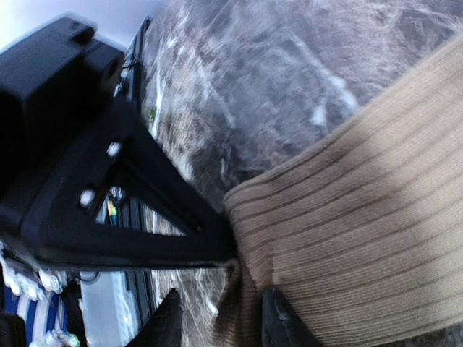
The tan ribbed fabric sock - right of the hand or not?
Yes
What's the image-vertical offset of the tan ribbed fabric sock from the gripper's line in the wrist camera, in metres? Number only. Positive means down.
-0.039
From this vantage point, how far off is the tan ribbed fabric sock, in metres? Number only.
0.075
